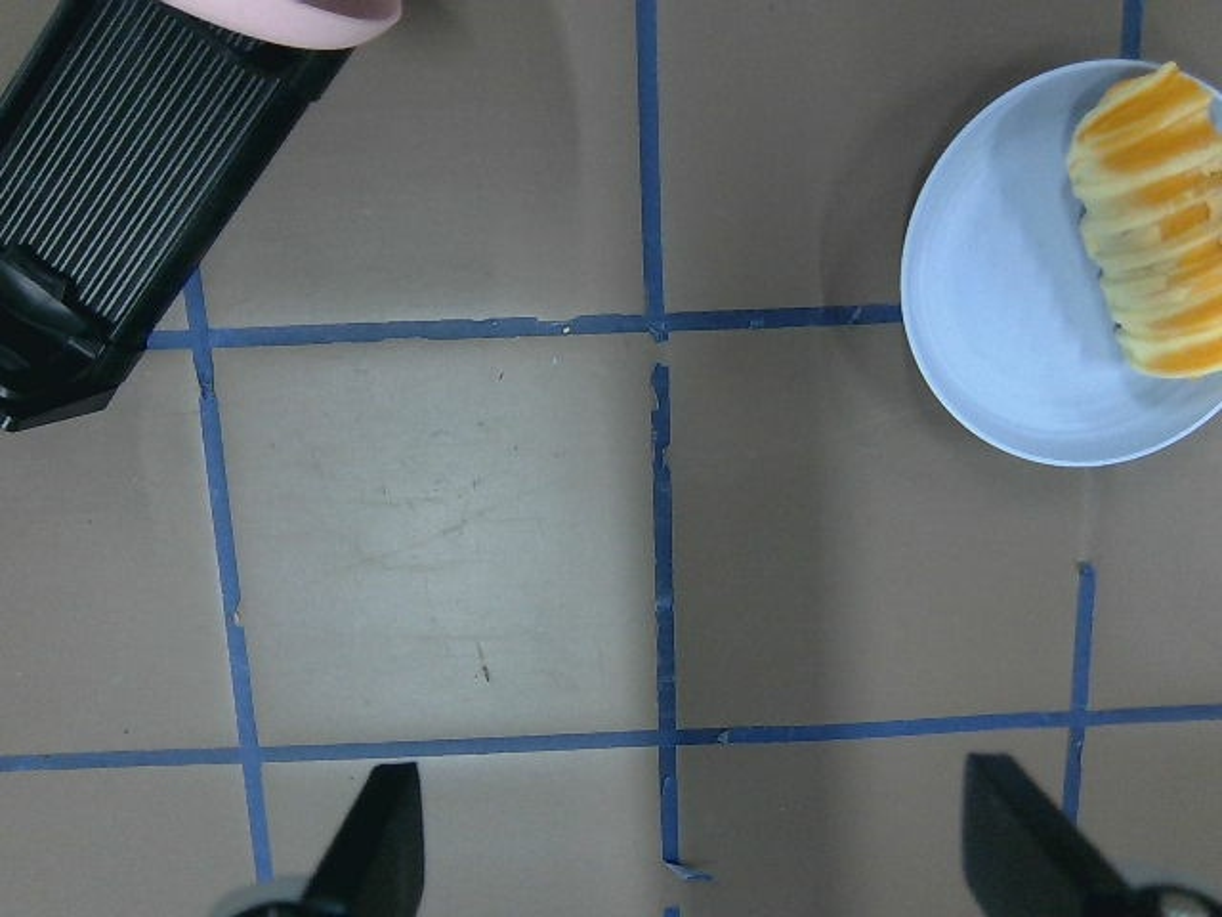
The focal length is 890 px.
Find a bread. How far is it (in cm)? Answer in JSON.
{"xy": [1156, 218], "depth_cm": 41.4}
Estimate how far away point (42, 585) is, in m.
0.49
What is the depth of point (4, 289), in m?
0.43
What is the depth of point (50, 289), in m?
0.44
